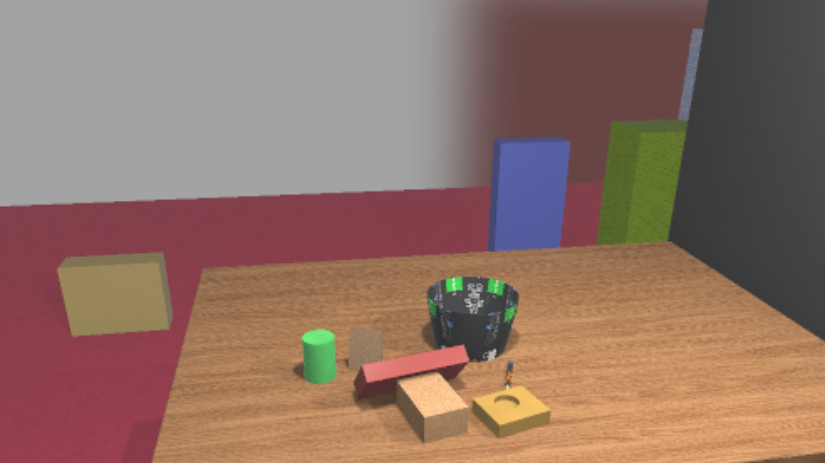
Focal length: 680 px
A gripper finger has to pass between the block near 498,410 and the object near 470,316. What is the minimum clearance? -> 11.6 centimetres
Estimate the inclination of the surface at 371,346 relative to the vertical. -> 13°
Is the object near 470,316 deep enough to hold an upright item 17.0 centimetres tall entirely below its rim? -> no
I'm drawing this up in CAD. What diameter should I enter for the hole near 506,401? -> 3.7 centimetres
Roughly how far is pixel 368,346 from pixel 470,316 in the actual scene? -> 17.5 centimetres
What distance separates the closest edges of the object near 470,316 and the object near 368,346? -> 9.7 centimetres
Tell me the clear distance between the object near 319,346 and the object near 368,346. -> 2.3 centimetres
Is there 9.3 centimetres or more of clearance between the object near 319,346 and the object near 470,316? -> yes
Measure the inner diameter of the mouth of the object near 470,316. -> 15.6 centimetres
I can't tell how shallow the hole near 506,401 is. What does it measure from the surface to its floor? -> 0.9 centimetres
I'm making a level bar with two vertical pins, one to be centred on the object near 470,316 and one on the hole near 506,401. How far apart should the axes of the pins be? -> 22.3 centimetres
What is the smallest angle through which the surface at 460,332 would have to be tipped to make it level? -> 80°
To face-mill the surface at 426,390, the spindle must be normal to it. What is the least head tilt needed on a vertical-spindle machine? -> 0°
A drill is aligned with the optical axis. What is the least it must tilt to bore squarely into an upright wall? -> 19°
